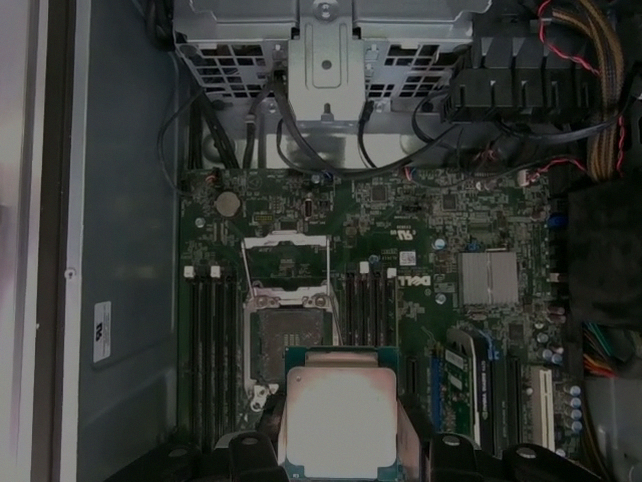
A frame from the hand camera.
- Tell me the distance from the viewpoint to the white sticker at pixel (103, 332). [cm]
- In this image, the depth of the white sticker at pixel (103, 332) is roughly 21.1cm.
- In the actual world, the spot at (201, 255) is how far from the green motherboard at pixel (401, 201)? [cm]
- The distance of the spot at (201, 255) from the green motherboard at pixel (401, 201) is about 16.9cm.
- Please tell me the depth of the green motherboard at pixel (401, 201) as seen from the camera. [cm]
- The green motherboard at pixel (401, 201) is at a depth of 32.7cm.
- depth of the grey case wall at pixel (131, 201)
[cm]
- The grey case wall at pixel (131, 201) is at a depth of 24.5cm.
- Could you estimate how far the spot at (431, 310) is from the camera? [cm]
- The estimated depth of the spot at (431, 310) from the camera is 32.1cm.
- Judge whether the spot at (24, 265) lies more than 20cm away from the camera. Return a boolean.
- True
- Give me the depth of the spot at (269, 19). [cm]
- The distance from the camera to the spot at (269, 19) is 25.2cm.
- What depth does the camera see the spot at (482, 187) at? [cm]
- The z-distance from the camera to the spot at (482, 187) is 32.8cm.
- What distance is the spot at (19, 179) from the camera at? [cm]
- Measured from the camera, the spot at (19, 179) is 34.4cm away.
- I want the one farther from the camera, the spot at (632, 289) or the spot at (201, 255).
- Comparing how far the spot at (632, 289) and the spot at (201, 255) are from the camera, the farther is the spot at (201, 255).
